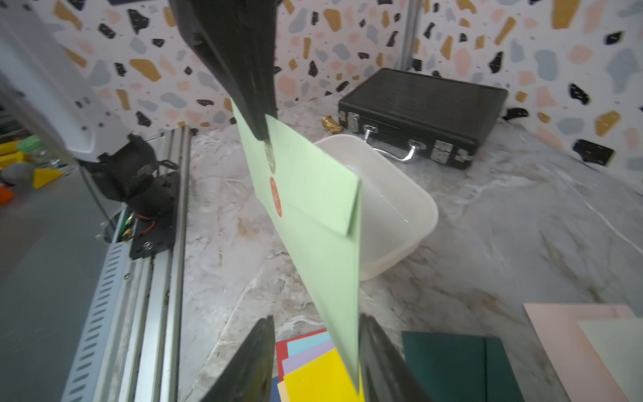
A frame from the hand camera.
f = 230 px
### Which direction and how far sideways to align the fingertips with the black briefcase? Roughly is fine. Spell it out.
Right: two hundred nineteen millimetres.

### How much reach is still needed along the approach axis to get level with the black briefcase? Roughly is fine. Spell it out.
Three hundred eighty-seven millimetres.

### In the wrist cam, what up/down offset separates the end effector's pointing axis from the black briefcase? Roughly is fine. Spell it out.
Up: twenty-nine millimetres.

